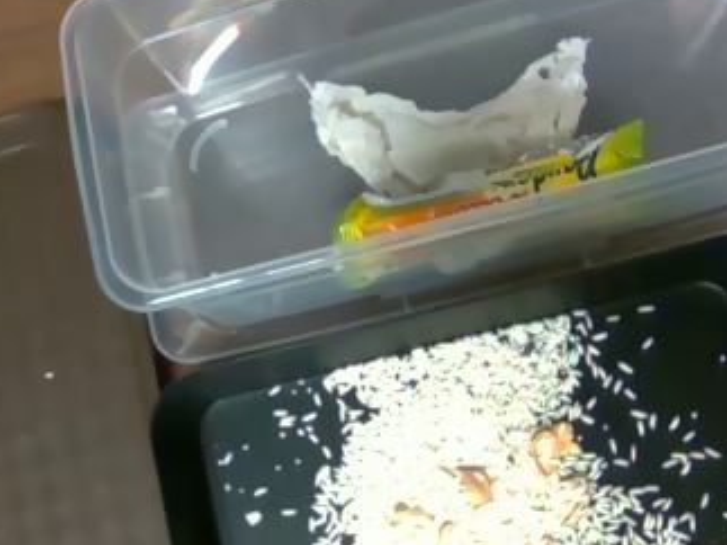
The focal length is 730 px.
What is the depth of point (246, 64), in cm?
35.5
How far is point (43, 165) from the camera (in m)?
0.387
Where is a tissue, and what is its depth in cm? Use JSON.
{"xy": [444, 118], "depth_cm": 33.3}
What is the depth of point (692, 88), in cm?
34.2
